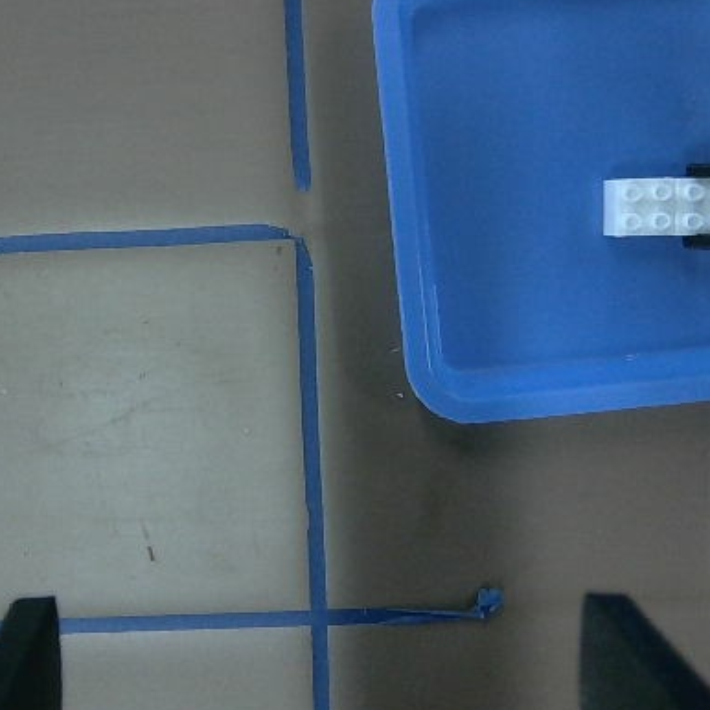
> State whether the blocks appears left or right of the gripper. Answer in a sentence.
Measured against the claw, the blocks lies right.
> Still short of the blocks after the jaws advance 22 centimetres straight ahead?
Yes.
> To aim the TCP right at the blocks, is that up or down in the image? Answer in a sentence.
In my own camera frame, to point at the blocks I have to go up.
